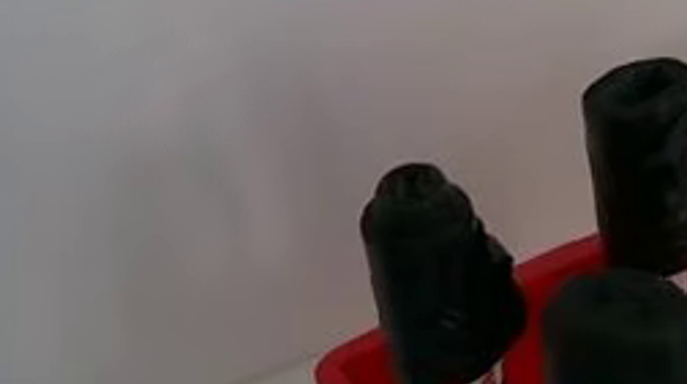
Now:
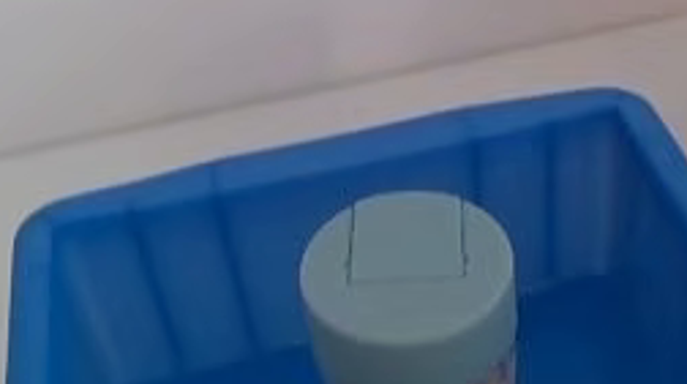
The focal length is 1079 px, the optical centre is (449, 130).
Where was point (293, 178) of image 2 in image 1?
out of view
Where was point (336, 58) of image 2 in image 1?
out of view
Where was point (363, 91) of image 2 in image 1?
out of view
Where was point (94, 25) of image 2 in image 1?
out of view
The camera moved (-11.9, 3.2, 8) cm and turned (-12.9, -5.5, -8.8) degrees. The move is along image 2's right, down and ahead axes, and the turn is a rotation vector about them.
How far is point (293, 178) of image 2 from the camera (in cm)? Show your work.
Same point in image 1: out of view, so can't triangulate
Depth ≈ 29.0 cm
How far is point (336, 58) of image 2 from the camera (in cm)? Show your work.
Same point in image 1: out of view, so can't triangulate
Depth ≈ 43.4 cm
